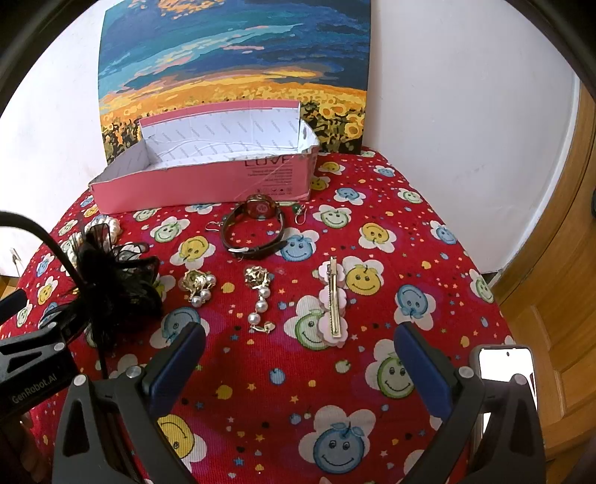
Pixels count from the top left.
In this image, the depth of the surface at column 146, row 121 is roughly 26.0 centimeters.
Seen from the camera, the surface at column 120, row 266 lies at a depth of 10.0 centimeters.
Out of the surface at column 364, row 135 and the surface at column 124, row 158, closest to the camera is the surface at column 124, row 158.
